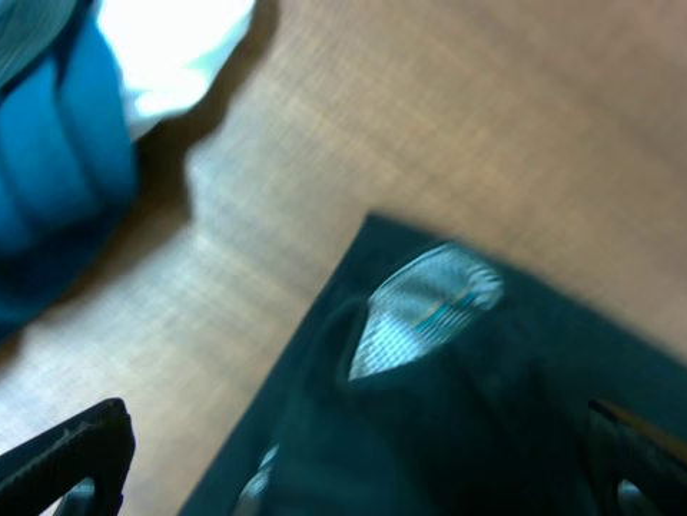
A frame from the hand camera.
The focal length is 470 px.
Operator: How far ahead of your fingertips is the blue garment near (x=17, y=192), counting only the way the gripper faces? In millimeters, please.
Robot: 53
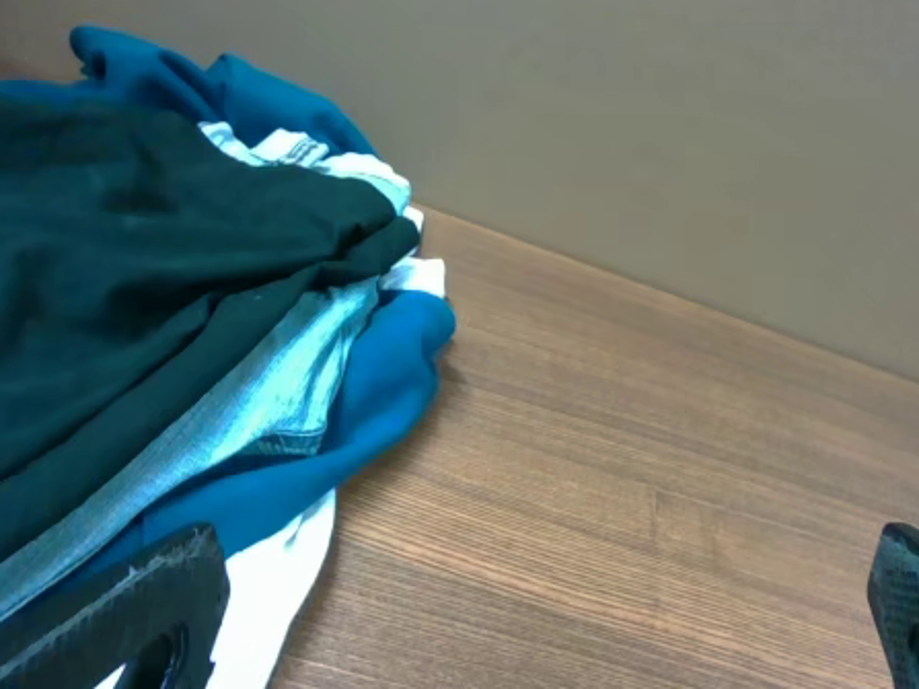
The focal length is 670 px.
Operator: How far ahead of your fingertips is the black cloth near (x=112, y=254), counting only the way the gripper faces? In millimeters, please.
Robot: 214
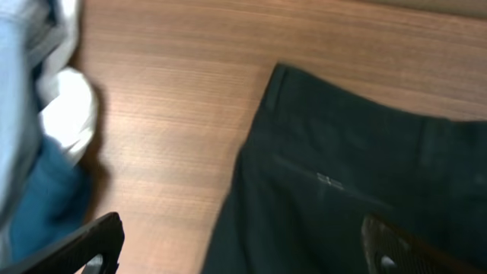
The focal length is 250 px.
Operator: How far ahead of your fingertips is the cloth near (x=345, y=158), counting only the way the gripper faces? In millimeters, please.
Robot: 153
